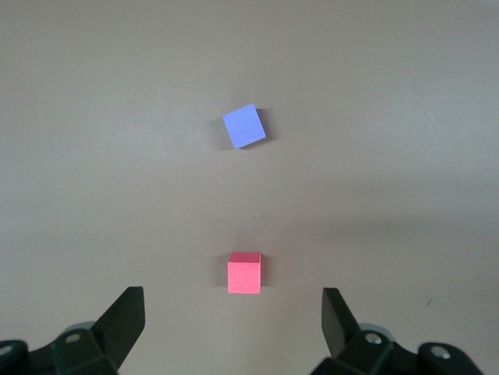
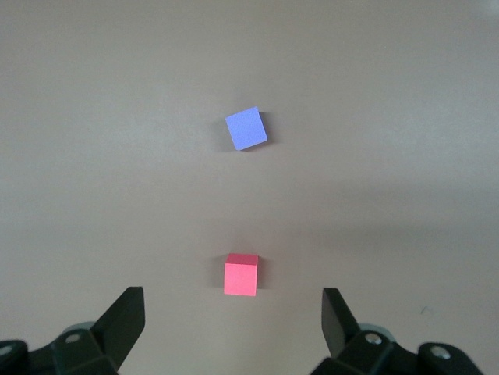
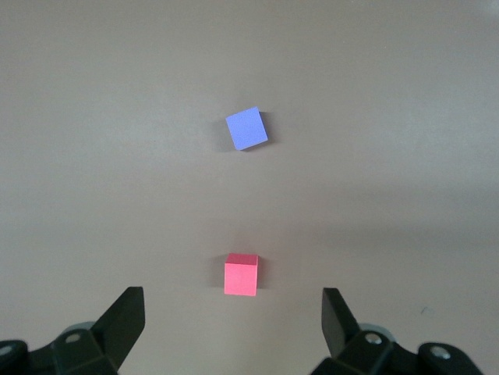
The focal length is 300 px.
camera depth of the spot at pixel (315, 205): 24.0 inches
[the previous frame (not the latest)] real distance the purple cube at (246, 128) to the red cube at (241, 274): 10.7 inches
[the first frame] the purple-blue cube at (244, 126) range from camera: 21.1 inches
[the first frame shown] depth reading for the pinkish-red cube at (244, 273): 22.6 inches
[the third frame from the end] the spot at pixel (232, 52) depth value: 22.7 inches
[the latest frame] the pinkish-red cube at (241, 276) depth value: 22.7 inches
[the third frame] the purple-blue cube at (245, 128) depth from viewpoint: 21.3 inches
